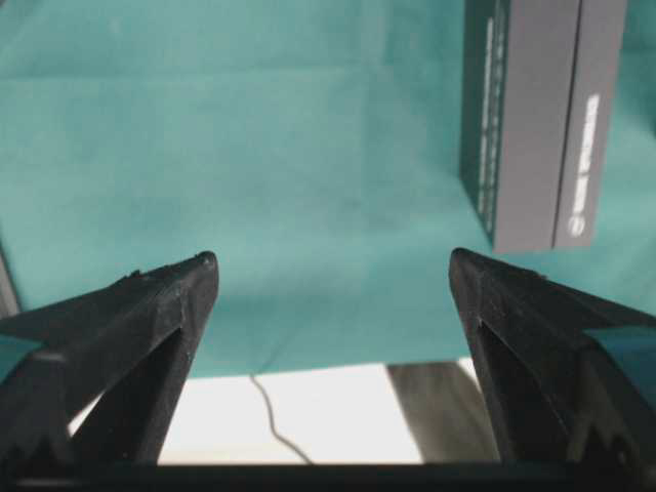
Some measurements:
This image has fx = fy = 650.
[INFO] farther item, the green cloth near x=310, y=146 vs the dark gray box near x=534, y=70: The green cloth.
